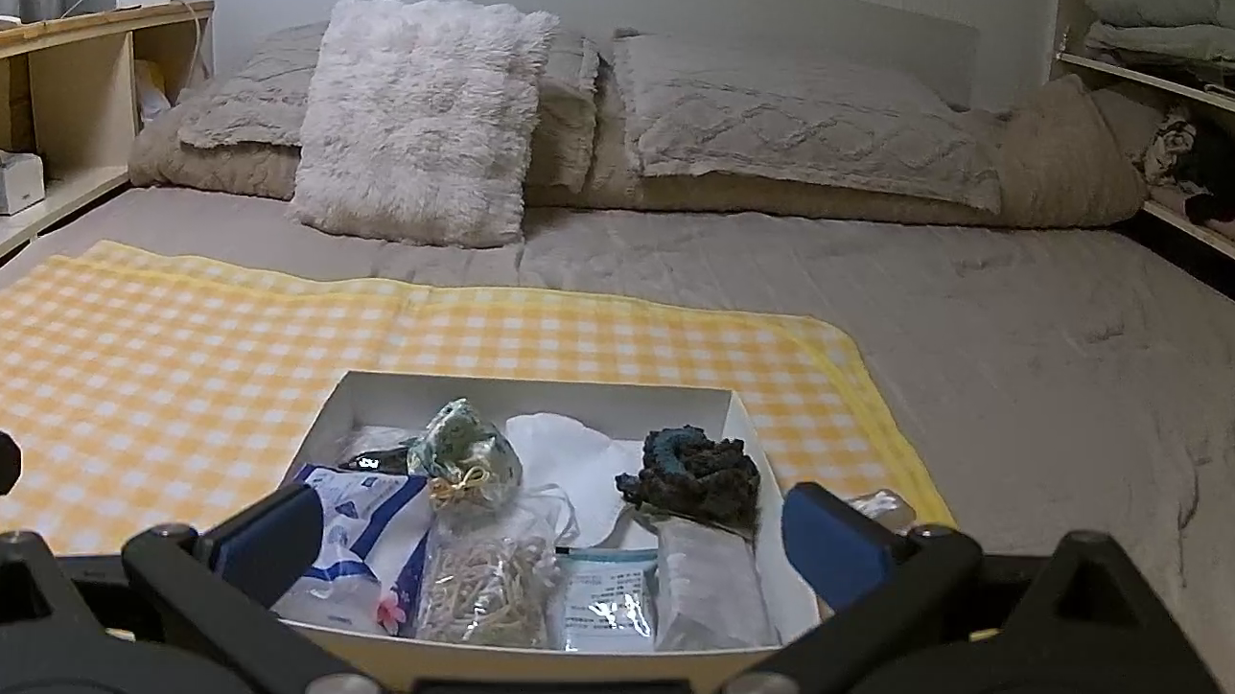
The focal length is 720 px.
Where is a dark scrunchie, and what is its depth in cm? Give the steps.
Pixel: (697, 467)
Endpoints: (642, 461), (757, 492)
Apparent size = sqrt((757 - 642)^2 + (492 - 461)^2) = 119 px
Real size: about 8.1 cm
Distance = focal length * real size / apparent size = 720 * 8.1 / 119 = 49.0 cm
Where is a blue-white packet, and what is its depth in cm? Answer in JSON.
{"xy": [361, 524], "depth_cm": 38.4}
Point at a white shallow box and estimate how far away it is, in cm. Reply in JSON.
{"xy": [534, 390], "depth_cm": 55.8}
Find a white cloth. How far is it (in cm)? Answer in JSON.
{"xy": [572, 462], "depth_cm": 53.3}
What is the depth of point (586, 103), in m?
1.144
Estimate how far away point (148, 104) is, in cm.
120.6
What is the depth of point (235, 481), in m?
0.487
